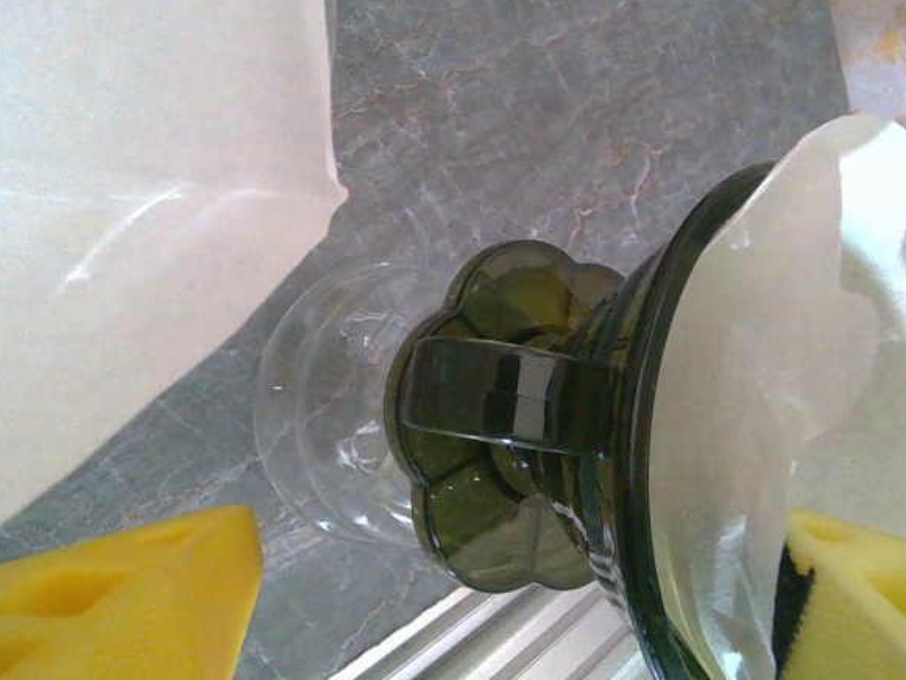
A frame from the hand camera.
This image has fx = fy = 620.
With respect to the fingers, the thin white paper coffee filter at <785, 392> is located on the right.
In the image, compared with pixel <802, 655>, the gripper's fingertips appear higher.
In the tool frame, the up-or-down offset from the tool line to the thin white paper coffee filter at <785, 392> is 1.0 in up.
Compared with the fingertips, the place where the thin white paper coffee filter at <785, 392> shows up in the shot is higher.
